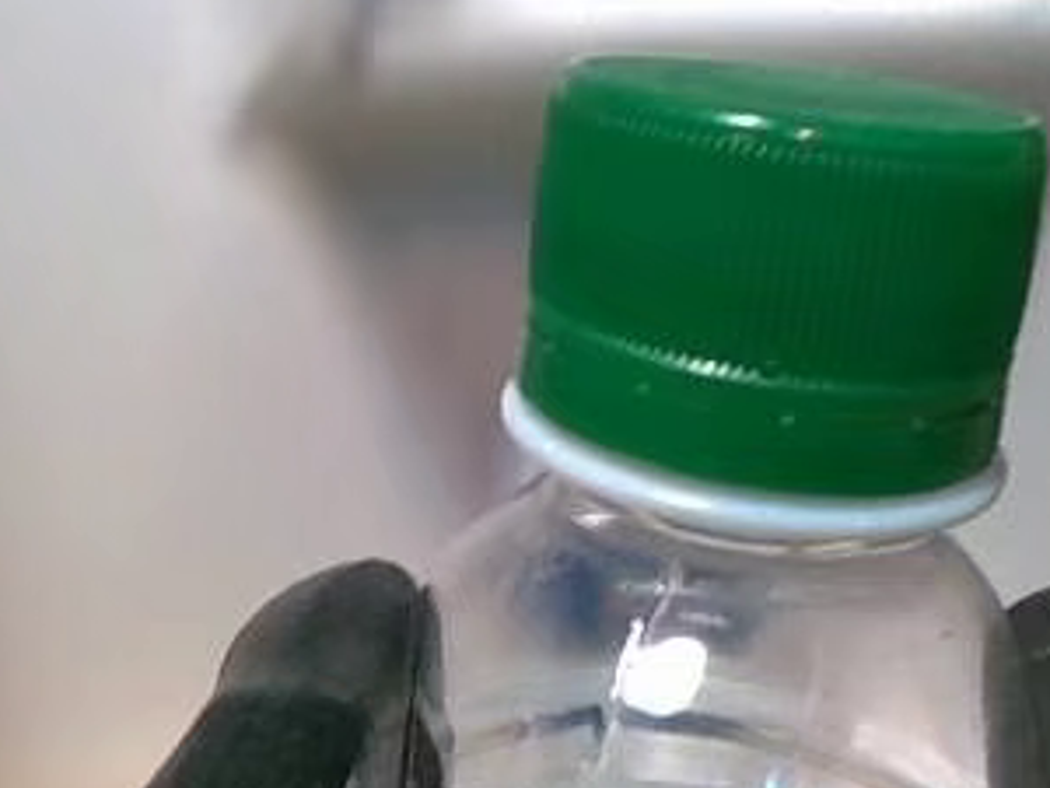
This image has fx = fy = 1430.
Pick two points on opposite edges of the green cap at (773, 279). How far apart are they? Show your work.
Real size ≈ 2.8 cm
Endpoints: (530, 252), (1023, 307)
Size in pixels = sqrt((1023 - 530)^2 + (307 - 252)^2) = 496 px
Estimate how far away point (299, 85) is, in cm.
27.7
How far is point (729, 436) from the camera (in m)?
0.08
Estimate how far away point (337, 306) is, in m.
0.29
